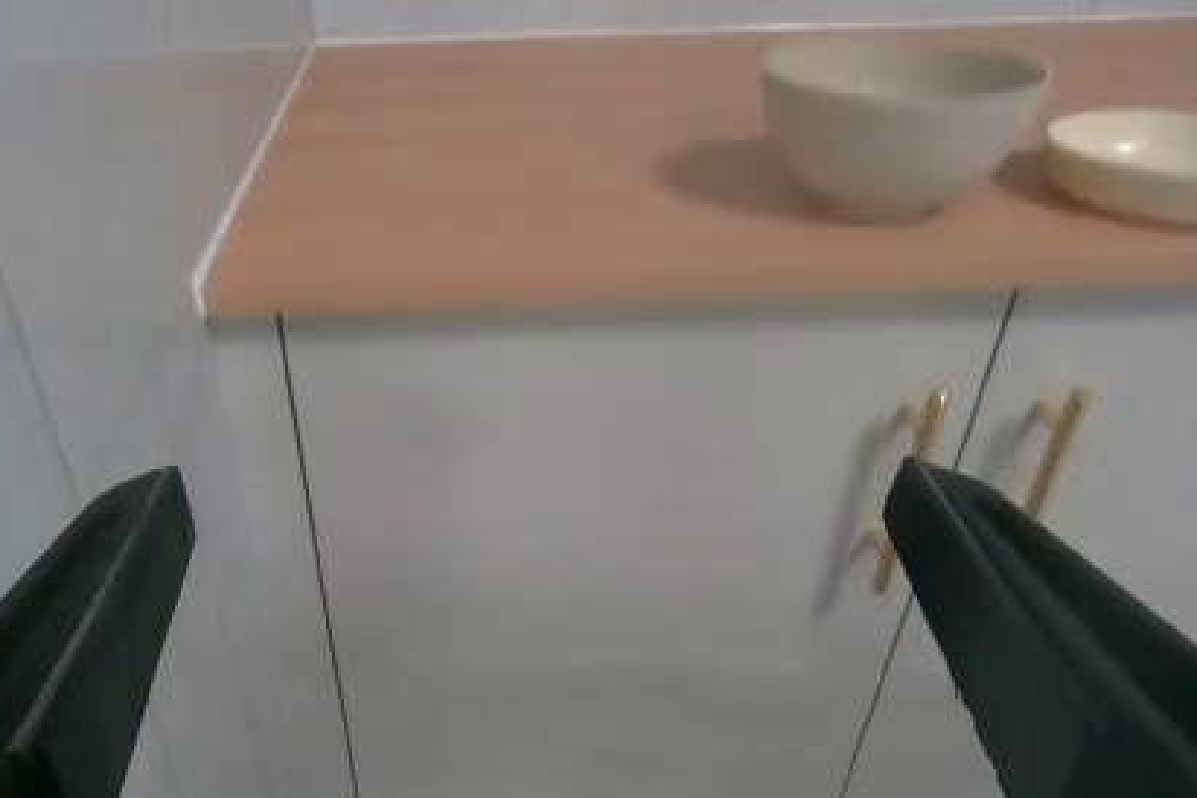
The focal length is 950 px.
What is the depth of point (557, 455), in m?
0.525
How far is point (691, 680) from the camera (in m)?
0.654
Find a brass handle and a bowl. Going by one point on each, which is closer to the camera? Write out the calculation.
Brass handle: at (1064, 412), depth ≈ 51.6 cm
Bowl: at (901, 117), depth ≈ 44.1 cm
Depths: 44.1 < 51.6
Closer: bowl
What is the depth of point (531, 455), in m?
0.524
